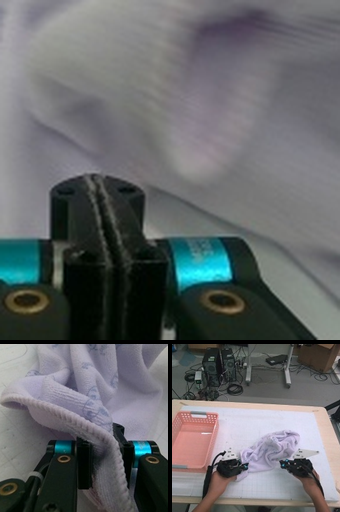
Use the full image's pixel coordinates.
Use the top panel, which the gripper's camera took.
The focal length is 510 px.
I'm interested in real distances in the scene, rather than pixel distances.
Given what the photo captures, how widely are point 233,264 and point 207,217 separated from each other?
0.231ft

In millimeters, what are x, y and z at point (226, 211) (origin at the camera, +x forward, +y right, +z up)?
(148, 14, -12)

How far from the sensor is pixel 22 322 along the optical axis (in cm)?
6.1

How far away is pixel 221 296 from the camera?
0.073 meters

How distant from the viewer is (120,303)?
0.078m

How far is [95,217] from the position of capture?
0.090m

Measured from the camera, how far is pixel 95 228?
0.086m

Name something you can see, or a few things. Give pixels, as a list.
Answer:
- towel [247, 71]

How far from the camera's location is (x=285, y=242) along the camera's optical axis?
0.148 meters

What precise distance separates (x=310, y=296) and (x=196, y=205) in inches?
1.49

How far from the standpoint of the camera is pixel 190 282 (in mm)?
81

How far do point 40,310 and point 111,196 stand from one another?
0.036m

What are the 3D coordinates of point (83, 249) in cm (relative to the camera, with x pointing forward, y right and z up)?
(7.9, -1.4, -1.3)

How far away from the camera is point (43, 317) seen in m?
0.063
